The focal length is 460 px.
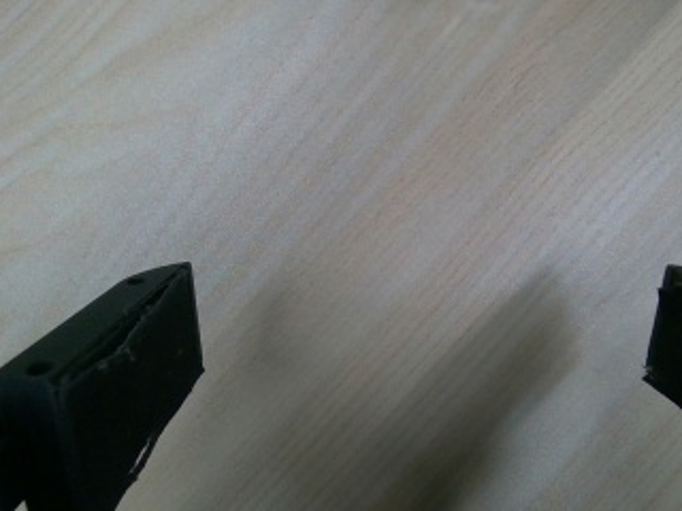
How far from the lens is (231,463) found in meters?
0.116

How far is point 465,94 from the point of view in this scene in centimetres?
11.8

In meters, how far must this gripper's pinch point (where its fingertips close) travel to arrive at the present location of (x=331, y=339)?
0.026

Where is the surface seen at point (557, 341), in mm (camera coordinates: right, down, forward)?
(55, 22, 113)

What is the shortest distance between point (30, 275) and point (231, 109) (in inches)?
2.56

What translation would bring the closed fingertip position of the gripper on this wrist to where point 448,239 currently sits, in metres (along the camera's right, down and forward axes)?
(0.008, -0.012, 0.004)

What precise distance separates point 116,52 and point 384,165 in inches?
2.96

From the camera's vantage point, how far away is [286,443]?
115mm

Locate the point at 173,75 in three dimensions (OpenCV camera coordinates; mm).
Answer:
(-43, -46, 123)

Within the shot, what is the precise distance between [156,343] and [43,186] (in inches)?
2.86

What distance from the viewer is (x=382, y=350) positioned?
0.378ft

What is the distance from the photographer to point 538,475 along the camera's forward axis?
11.1 cm

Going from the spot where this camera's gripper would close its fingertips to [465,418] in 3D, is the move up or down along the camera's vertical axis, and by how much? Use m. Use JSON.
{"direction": "down", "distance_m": 0.033}

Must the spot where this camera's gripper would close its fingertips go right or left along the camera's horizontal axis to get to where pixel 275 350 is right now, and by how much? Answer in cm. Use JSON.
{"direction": "left", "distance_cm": 3.6}

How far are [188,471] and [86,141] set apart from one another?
87mm

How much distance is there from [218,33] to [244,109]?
22mm

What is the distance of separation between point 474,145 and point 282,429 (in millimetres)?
86

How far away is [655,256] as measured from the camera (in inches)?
4.42

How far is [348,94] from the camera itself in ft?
0.392

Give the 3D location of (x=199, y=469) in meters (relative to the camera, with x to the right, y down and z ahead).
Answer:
(-0.034, 0.053, 0.116)

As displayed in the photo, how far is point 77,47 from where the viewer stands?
125mm

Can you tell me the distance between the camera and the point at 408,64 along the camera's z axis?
11.9 cm
